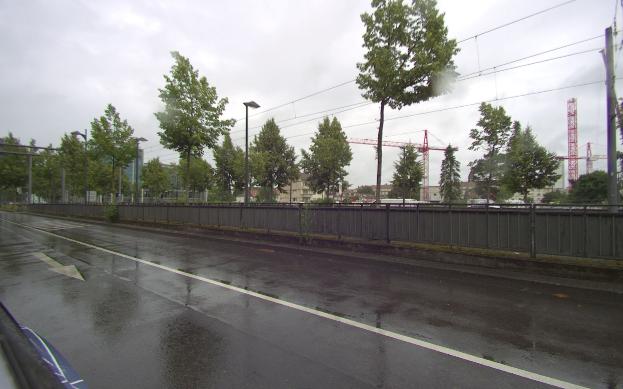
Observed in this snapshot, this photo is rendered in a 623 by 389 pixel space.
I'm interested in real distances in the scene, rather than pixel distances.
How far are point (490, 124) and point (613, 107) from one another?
180 inches

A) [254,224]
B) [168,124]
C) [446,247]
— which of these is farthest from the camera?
[168,124]

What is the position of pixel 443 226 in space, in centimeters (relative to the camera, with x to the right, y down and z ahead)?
(285, 67, 675)

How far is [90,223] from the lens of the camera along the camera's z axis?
21.0 meters

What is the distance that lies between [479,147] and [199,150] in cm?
1455

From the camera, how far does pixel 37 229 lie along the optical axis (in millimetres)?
16729

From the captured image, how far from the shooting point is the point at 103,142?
68.0 feet

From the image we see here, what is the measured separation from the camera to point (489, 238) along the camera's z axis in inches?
244

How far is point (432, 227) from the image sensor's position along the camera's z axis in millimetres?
6930

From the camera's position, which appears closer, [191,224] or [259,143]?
[191,224]

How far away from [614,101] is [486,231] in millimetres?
12884

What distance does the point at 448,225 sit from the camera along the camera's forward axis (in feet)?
22.2

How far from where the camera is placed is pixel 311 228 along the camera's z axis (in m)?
9.10

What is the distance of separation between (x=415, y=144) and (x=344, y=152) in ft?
41.9

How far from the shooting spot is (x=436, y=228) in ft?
22.5

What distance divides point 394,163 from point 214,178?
2875 cm

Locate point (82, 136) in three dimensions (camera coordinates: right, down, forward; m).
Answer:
(-17.15, -4.25, 24.73)

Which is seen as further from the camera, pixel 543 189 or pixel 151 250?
pixel 543 189

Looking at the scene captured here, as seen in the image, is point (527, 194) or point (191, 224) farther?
point (527, 194)

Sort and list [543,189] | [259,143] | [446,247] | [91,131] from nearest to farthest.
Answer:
[446,247] → [91,131] → [543,189] → [259,143]

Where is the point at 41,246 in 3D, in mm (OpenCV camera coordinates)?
(-8553, 1652, 10447)

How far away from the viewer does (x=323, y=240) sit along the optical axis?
875cm

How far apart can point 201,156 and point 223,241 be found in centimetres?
560
